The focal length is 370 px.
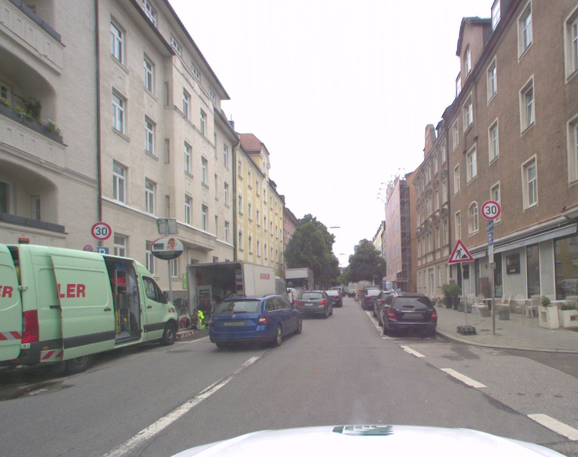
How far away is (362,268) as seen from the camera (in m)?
70.1

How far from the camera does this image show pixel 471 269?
2230cm

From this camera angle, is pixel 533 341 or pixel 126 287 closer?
pixel 533 341

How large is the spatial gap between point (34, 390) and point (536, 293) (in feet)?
56.0

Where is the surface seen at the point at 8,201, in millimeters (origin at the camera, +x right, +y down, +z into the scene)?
(-10411, -822, 16634)

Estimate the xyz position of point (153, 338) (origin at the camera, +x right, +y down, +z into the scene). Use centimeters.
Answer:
(-374, 314, 1099)

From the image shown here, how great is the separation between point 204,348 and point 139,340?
1.66 metres

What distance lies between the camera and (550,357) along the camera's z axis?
6629mm

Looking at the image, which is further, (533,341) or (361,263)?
(361,263)

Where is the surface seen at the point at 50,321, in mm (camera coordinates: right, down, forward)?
(-4391, 1797, 7723)

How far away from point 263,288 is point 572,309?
567 inches

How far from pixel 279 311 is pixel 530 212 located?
11.9 metres

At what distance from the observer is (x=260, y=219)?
49.2 m

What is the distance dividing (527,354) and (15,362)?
10.0 meters

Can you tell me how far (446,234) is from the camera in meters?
29.0

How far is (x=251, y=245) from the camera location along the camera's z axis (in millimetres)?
44522

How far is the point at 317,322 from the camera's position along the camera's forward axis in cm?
1631

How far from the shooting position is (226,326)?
9314mm

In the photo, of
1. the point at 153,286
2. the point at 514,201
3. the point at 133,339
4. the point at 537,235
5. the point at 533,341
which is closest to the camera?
the point at 533,341

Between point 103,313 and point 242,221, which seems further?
point 242,221

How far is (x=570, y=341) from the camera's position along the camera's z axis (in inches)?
309

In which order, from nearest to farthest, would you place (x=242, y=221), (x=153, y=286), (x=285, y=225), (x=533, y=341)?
(x=533, y=341) → (x=153, y=286) → (x=242, y=221) → (x=285, y=225)

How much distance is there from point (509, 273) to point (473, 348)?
10.4 metres
